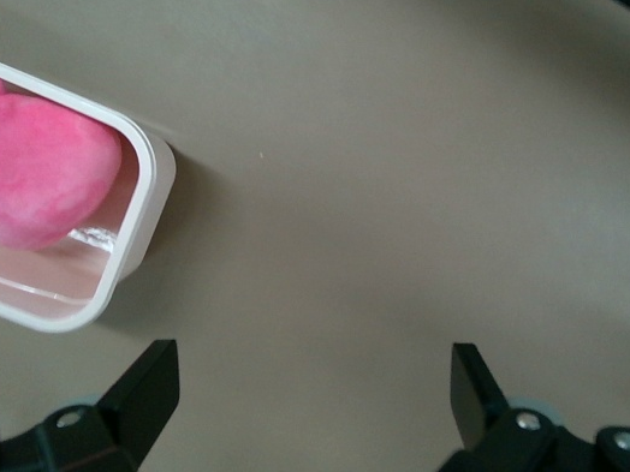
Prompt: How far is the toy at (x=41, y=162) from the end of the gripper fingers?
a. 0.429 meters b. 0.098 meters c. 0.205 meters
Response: a

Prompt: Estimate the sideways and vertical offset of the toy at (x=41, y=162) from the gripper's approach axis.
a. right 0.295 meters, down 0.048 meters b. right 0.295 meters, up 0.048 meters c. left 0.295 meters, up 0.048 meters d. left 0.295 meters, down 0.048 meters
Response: c

